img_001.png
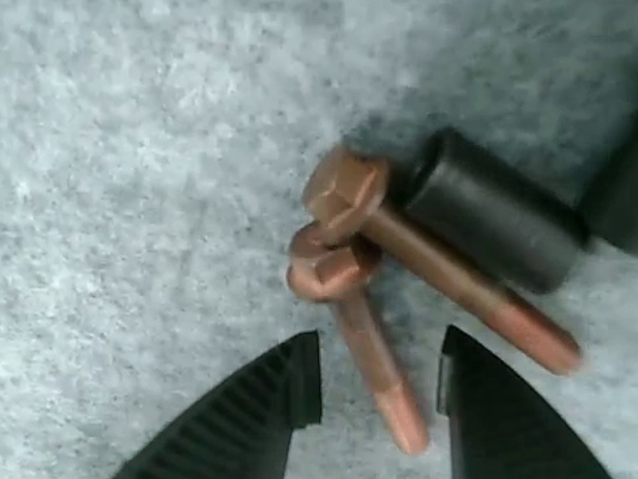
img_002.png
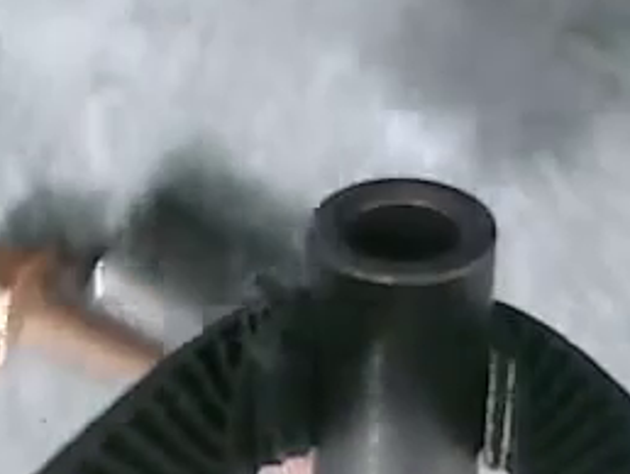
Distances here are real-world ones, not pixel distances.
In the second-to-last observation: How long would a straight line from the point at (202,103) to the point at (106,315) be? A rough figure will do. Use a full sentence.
Going straight from the point at (202,103) to the point at (106,315) covers 7 cm.
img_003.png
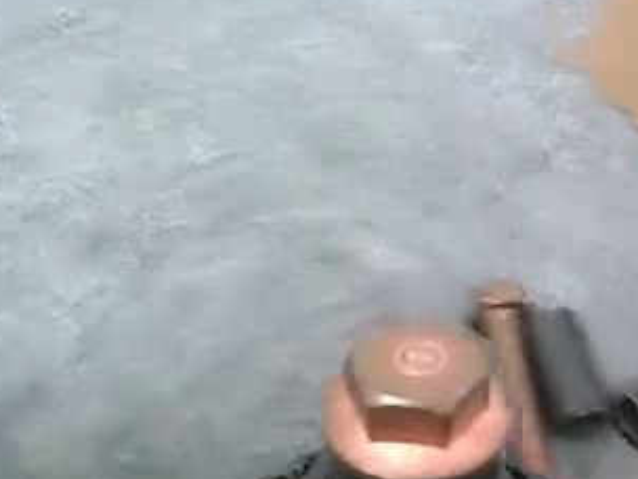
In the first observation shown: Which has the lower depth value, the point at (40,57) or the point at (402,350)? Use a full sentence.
The nearer to the camera, of the point at (40,57) and the point at (402,350), is the point at (40,57).
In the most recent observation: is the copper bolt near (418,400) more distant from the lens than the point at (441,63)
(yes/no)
No
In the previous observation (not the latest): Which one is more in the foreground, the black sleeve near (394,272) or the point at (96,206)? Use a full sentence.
Between the black sleeve near (394,272) and the point at (96,206), the one closer to the camera is the black sleeve near (394,272).
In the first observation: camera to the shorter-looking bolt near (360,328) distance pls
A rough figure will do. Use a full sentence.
The shorter-looking bolt near (360,328) is at a depth of 13 cm.
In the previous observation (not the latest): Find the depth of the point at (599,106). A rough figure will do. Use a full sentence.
The camera is separated from the point at (599,106) by 14 cm.
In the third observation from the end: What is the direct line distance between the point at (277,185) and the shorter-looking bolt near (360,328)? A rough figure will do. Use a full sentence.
Measured in 3D, the distance from the point at (277,185) to the shorter-looking bolt near (360,328) is 4 cm.
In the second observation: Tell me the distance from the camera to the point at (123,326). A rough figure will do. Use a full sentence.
The distance between the lens and the point at (123,326) is 17 cm.
